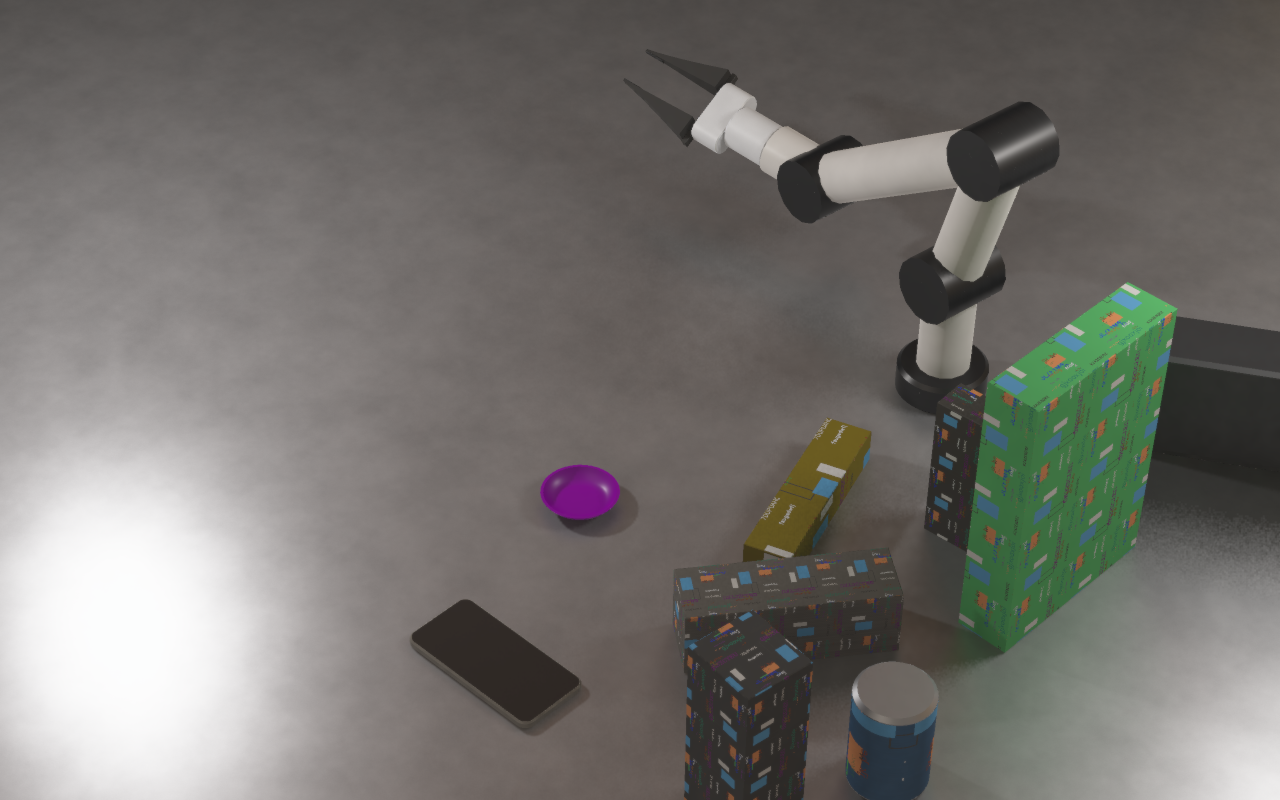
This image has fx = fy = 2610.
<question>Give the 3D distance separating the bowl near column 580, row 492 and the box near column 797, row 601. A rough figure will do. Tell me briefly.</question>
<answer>Estimated: 30 cm.</answer>
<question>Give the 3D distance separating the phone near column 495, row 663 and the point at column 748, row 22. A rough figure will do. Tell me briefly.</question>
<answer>Estimated: 114 cm.</answer>
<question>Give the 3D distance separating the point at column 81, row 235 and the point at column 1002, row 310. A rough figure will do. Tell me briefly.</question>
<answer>Estimated: 102 cm.</answer>
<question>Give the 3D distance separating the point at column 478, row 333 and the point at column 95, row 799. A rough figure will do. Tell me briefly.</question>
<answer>Estimated: 71 cm.</answer>
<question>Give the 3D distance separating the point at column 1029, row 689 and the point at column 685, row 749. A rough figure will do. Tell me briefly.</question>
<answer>Estimated: 35 cm.</answer>
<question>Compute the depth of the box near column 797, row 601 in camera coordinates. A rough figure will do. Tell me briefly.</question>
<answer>Estimated at 236 cm.</answer>
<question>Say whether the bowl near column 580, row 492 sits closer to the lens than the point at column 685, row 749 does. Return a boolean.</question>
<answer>False</answer>
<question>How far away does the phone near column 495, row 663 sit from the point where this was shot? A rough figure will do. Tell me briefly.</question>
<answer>Looks like 239 cm.</answer>
